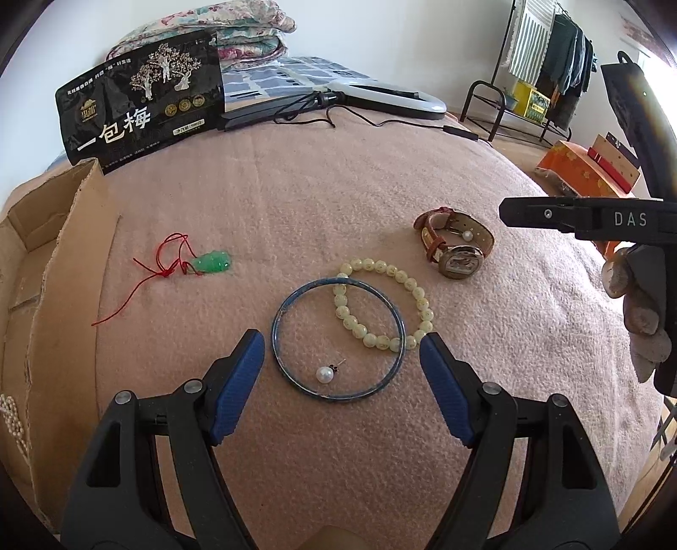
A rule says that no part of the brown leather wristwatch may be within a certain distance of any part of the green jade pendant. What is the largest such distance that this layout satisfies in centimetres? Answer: 13
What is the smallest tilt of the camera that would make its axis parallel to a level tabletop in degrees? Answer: 52
